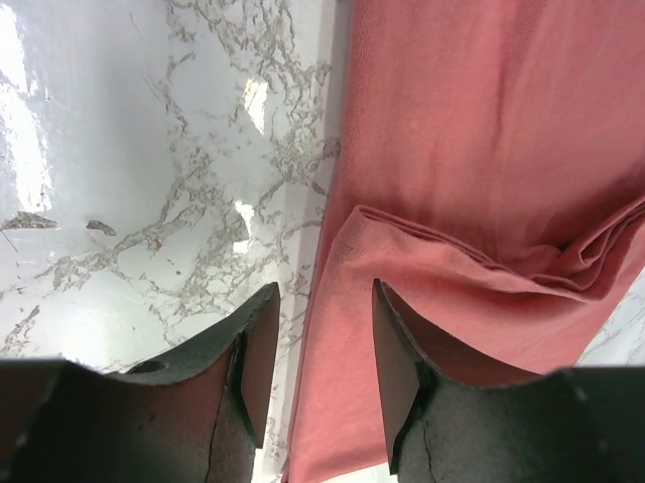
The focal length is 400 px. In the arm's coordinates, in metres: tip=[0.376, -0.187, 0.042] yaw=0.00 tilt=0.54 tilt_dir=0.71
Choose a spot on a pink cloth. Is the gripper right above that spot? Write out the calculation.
Pink cloth: pixel (489, 186)
Spot straight below the gripper: (293, 251)
Gap right in the image ≈ 0.099 m
Gap up in the image ≈ 0.017 m
Image right, in the arm's axes = (cos(yaw), sin(yaw)) = (cos(0.00), sin(0.00)) = (1.000, 0.000)
Image up, in the arm's axes = (-sin(yaw), cos(yaw)) = (0.000, 1.000)
Move = gap right × image right + gap up × image up = 0.099 × (1.000, 0.000) + 0.017 × (0.000, 1.000) = (0.099, 0.017) m
Goal = tip + move = (0.376, -0.187) + (0.099, 0.017) = (0.475, -0.170) m
Length of the move = √(0.099² + 0.017²) = 0.100 m
Lined up (within 0.02 m)? 0.100 ≥ 0.02, so no
